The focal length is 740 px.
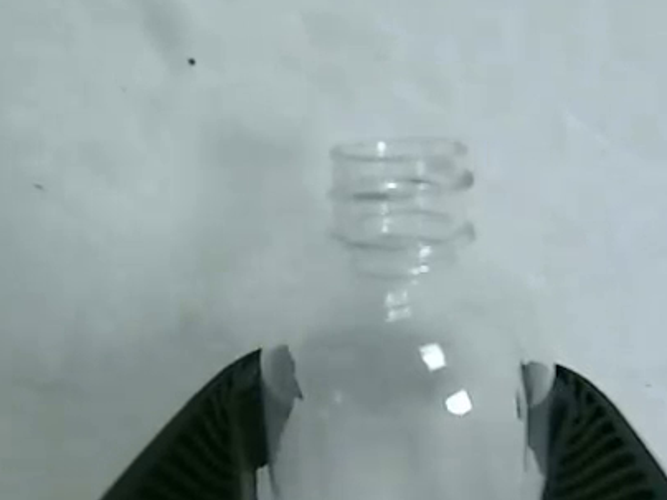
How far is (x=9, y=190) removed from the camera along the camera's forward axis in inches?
6.00

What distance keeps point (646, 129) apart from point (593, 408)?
7.3 cm

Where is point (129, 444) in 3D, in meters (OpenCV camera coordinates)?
(-0.042, 0.040, 0.158)

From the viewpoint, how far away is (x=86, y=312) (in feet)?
0.506

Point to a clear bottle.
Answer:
(405,466)

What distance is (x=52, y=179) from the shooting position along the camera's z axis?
15.2 centimetres

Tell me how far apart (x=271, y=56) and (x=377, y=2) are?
0.079 feet

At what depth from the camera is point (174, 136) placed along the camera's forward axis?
6.01 inches

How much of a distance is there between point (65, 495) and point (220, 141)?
8.0cm

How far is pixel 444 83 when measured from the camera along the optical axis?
0.505 feet

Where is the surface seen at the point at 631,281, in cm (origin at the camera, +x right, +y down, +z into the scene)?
(6.6, 0.7, 16.0)

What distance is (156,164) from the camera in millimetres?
153

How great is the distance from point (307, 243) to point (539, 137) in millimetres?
54

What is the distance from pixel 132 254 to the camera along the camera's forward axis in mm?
154

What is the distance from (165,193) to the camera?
15.3cm
